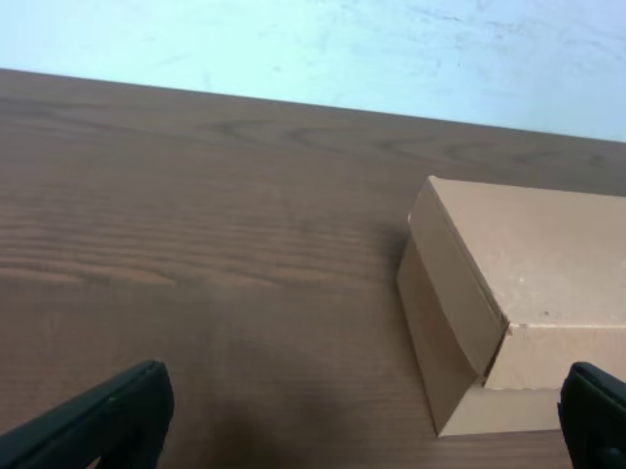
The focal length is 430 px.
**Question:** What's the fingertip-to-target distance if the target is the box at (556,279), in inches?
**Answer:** 6.2 inches.

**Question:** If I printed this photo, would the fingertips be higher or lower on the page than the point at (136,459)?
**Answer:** Higher.

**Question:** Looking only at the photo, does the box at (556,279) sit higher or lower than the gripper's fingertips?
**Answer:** Higher.

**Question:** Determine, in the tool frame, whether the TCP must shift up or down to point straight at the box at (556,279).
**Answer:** Down.

